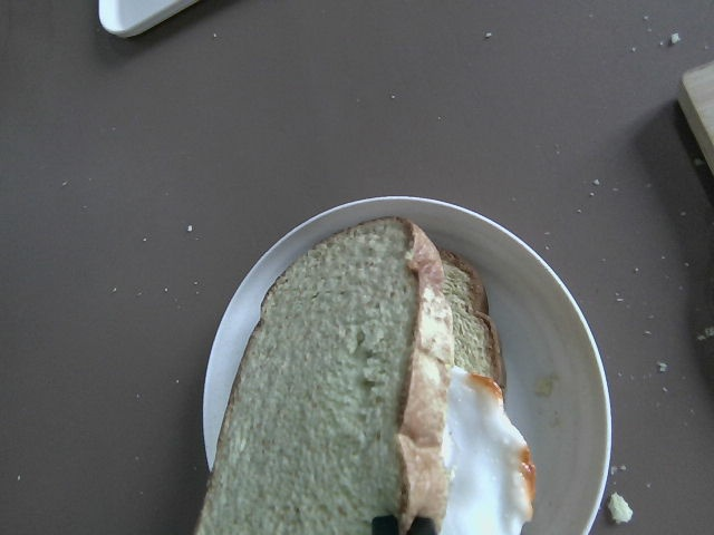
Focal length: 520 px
Of point column 426, row 163 and point column 65, row 128, which has the smaller depth?
=> It's point column 426, row 163.
Can you measure point column 215, row 86 to point column 426, row 163 (mm)?
=> About 173 mm apart.
Please estimate how far point column 635, row 217 lies from point column 567, row 444. I need it in mm.
=> The distance is about 106 mm.
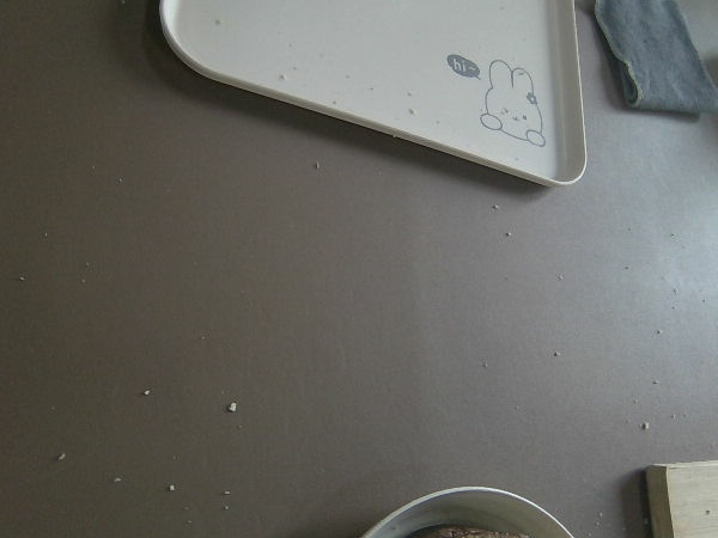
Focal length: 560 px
Of point column 500, row 249 and point column 247, row 530, which has the smaller depth?
=> It's point column 247, row 530.
Can you measure point column 590, row 211 to point column 247, row 530 (mm)?
=> About 328 mm apart.
Please estimate how far point column 698, row 34 lies from point column 500, row 249. I need it in mm.
=> The distance is about 394 mm.
